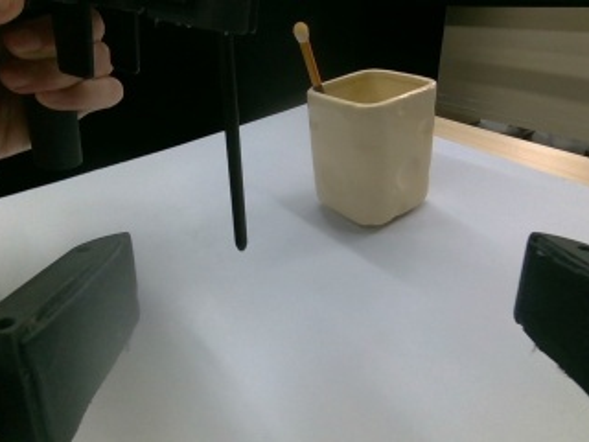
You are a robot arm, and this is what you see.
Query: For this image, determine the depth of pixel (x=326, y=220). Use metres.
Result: 0.365
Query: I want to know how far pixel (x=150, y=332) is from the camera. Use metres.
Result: 0.273
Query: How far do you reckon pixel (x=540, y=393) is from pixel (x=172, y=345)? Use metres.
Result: 0.215
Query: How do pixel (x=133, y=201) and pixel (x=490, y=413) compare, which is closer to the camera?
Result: pixel (x=490, y=413)
